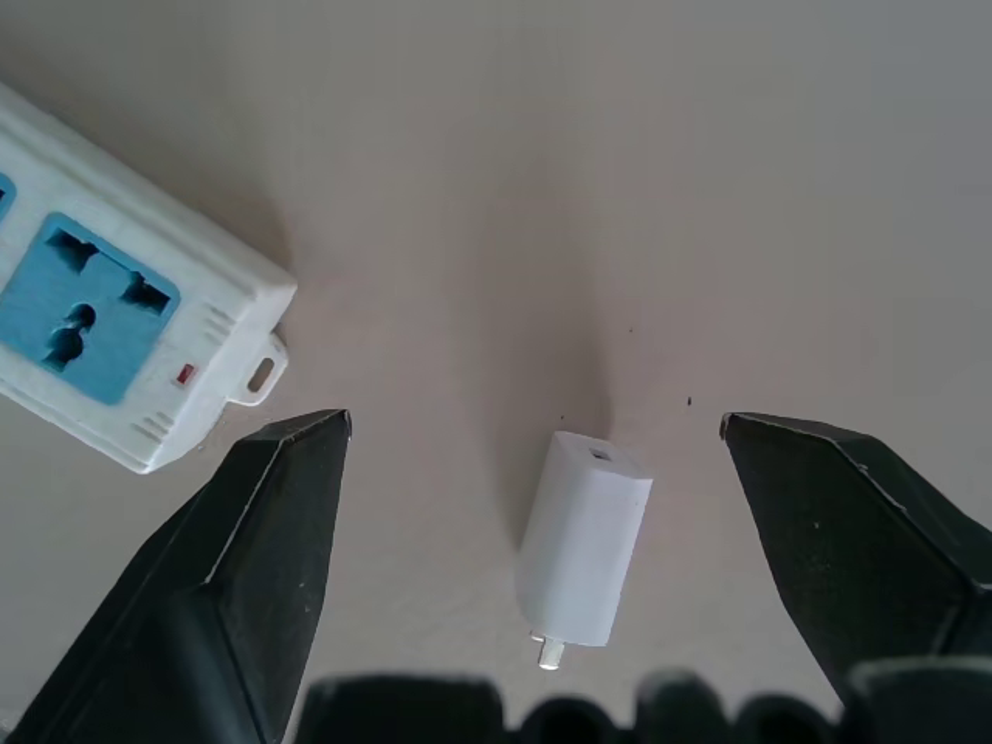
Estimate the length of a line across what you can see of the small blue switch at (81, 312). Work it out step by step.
Physical size ≈ 3.4 cm
Edge pixels: (47, 369), (120, 250)
Size in the image = √((120 − 47)² + (369 − 250)²) = 140 px
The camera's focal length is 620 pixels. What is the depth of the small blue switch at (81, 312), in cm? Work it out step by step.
Depth = focal length × physical size ÷ size in the image = 620 × 3.4 ÷ 140 = 15.1 cm
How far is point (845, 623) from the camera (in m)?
0.072
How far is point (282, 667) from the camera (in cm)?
7.2
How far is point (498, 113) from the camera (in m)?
0.172
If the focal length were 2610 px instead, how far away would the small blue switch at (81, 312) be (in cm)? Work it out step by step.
Depth = focal length × physical size ÷ size in the image = 2610 × 3.4 ÷ 140 = 63.4 cm
